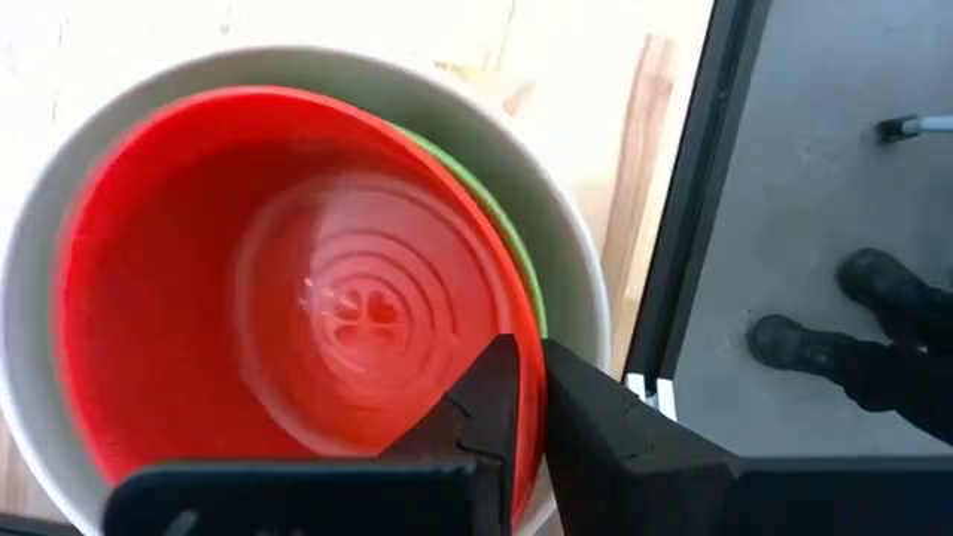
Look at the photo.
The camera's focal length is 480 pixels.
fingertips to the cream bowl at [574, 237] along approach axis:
0.023 m.
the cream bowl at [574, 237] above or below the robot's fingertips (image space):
Above.
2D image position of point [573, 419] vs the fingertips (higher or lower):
Lower.
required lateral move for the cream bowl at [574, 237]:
Right.
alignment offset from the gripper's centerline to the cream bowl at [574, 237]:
Right by 0.014 m; up by 0.022 m.
